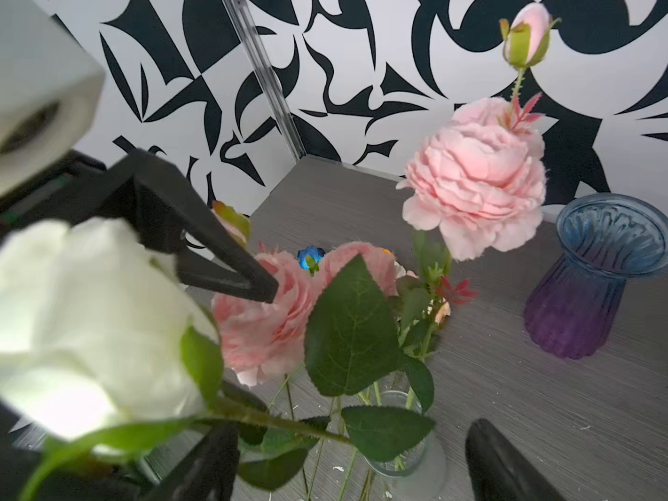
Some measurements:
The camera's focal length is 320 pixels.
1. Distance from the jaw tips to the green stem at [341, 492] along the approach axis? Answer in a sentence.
It's 18.5 centimetres.
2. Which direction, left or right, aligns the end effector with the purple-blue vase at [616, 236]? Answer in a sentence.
For the purple-blue vase at [616, 236], it's right.
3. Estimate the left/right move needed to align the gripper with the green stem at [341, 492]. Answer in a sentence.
My estimate is 1.5 centimetres left.
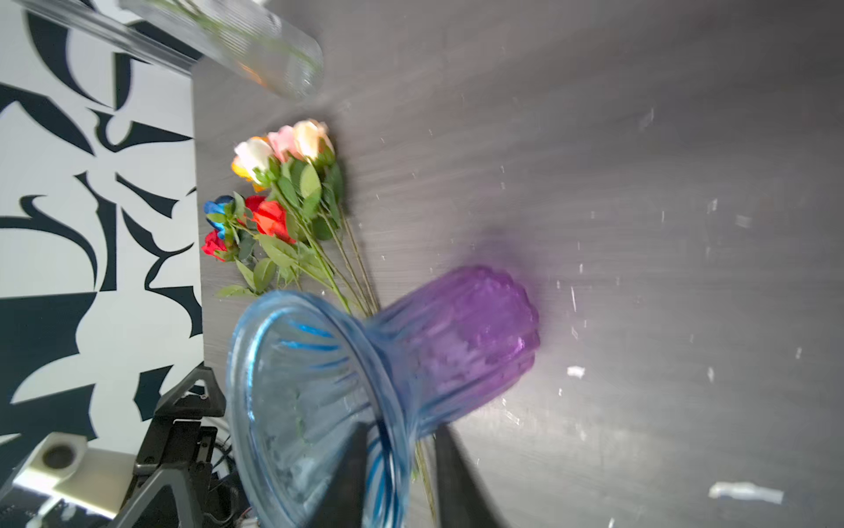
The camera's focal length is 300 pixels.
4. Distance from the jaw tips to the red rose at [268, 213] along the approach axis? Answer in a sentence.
It's 34.1 centimetres.
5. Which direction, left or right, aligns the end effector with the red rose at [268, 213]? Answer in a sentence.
For the red rose at [268, 213], it's left.
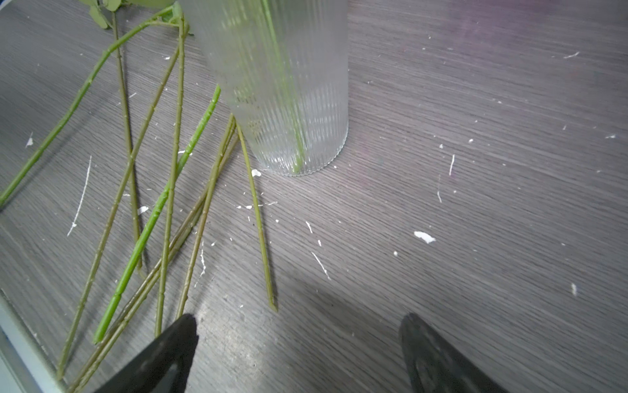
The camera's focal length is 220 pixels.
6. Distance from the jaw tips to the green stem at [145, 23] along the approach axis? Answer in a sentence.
It's 24.4 centimetres.
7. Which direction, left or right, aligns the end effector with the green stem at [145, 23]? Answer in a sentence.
For the green stem at [145, 23], it's left.
